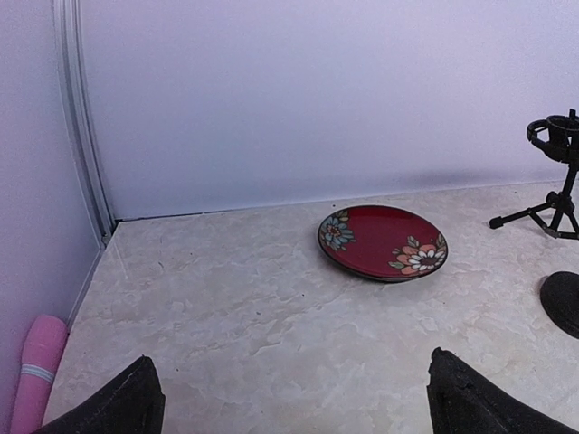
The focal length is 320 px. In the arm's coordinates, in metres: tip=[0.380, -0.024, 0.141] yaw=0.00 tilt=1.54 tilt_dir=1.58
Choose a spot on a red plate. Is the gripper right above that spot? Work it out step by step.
Red plate: at (383, 243)
Going straight down, the gripper lands: below the picture
Error right in the picture ≈ 0.110 m
Error up in the picture ≈ 0.263 m
Picture right, in the arm's axes = (cos(yaw), sin(yaw)) = (cos(0.00), sin(0.00)) = (1.000, 0.000)
Picture up, in the arm's axes = (-sin(yaw), cos(yaw)) = (0.000, 1.000)
Move = error right * picture right + error up * picture up = 0.110 * (1.000, 0.000) + 0.263 * (0.000, 1.000) = (0.110, 0.263) m
Goal = tip + move = (0.380, -0.024) + (0.110, 0.263) = (0.490, 0.239) m
Length of the move = sqrt(0.110^2 + 0.263^2) = 0.285 m
Lined up (within 0.02 m)? 0.285 >= 0.02, so no
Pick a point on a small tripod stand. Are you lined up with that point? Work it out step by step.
Small tripod stand: at (562, 148)
Going straight down, the gripper lands: below the picture
Error right in the picture ≈ 0.304 m
Error up in the picture ≈ 0.207 m
Picture right, in the arm's axes = (cos(yaw), sin(yaw)) = (cos(0.00), sin(0.00)) = (1.000, 0.000)
Picture up, in the arm's axes = (-sin(yaw), cos(yaw)) = (0.000, 1.000)
Move = error right * picture right + error up * picture up = 0.304 * (1.000, 0.000) + 0.207 * (0.000, 1.000) = (0.304, 0.207) m
Goal = tip + move = (0.380, -0.024) + (0.304, 0.207) = (0.684, 0.183) m
Length of the move = sqrt(0.304^2 + 0.207^2) = 0.368 m
Lined up (within 0.02 m)? 0.368 >= 0.02, so no
